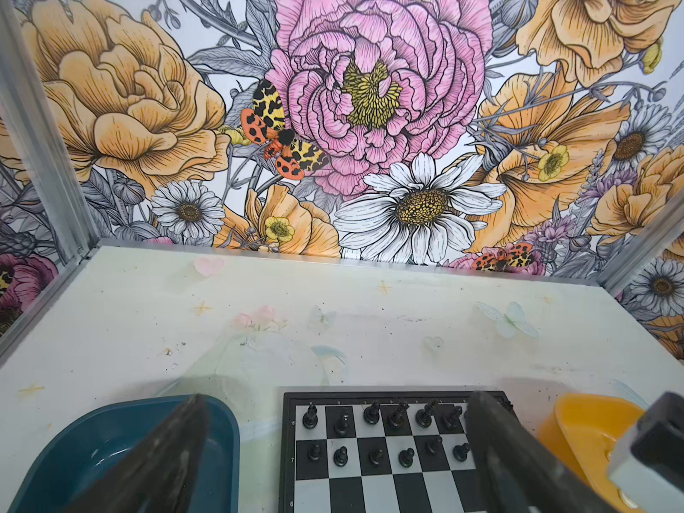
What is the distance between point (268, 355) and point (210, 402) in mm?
129

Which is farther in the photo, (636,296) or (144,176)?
(636,296)

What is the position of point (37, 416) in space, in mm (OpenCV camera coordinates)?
(-338, 166, 322)

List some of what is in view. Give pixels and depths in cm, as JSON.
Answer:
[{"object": "dark blue plastic tray", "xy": [118, 422], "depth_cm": 29.1}]

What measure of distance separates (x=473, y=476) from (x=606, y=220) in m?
0.63

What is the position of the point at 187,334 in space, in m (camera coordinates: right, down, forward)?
(-0.229, 0.107, 0.427)

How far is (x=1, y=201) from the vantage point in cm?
39.2

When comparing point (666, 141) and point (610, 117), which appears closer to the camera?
point (610, 117)

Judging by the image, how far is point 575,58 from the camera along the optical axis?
44.6cm

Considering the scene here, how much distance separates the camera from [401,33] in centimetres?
40.4

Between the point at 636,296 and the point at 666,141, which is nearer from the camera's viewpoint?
the point at 666,141

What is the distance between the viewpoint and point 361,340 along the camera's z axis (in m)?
0.48

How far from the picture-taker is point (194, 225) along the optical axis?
564mm

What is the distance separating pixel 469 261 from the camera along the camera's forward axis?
69.2cm

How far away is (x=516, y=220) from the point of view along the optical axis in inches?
24.76

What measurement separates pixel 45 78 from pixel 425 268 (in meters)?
0.72

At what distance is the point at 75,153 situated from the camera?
463mm

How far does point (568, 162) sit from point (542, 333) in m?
0.31
